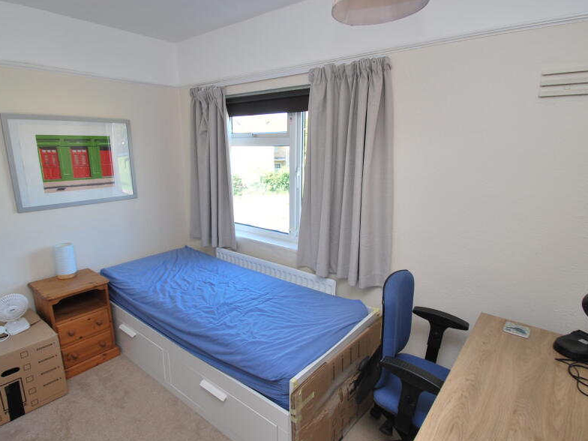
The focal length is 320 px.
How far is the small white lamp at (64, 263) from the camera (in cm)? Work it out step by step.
Endpoints: (62, 243), (67, 278)
Physical size: about 26.7 cm
Size in pixels = sqrt((67 - 62)^2 + (278 - 243)^2) = 35 px
Distance = focal length * physical size / size in pixels = 320 * 26.7 / 35 = 244.1 cm
